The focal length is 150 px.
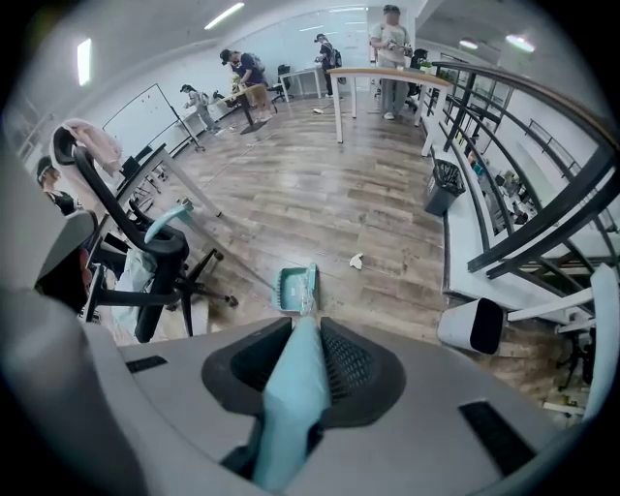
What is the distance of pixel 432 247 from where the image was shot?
0.752 meters

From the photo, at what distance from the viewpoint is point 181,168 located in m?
2.346

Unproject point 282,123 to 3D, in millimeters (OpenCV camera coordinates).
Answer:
(-424, -2085, 2035)

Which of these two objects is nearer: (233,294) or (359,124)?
(233,294)

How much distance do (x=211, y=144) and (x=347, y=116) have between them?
2.752m

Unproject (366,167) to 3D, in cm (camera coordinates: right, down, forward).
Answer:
(52.8, -70.7, 116.0)

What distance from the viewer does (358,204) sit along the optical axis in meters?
0.994

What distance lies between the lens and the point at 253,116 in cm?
269.3

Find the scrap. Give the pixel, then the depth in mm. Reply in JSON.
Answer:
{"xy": [356, 261], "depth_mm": 823}

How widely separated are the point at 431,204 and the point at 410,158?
0.696 metres

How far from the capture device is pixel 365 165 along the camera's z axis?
1.174 meters

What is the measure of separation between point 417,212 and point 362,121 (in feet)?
5.588

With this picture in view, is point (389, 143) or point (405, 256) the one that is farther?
point (389, 143)

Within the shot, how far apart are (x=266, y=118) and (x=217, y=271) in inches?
120.55

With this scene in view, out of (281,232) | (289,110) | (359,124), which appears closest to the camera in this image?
(281,232)

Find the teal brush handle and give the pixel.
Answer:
(290, 388)

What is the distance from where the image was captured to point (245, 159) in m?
1.649

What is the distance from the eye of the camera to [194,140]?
2460 mm

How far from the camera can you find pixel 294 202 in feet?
3.655
